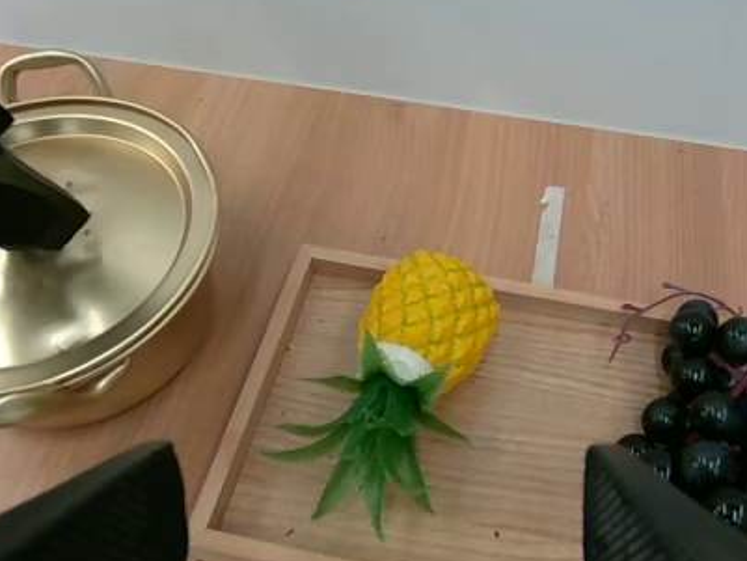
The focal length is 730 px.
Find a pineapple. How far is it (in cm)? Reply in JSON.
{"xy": [429, 325], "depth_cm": 31.1}
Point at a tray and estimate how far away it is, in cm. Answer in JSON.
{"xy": [494, 554], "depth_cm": 31.1}
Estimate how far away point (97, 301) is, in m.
0.304
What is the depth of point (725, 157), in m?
0.466
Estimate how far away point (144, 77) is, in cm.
49.2
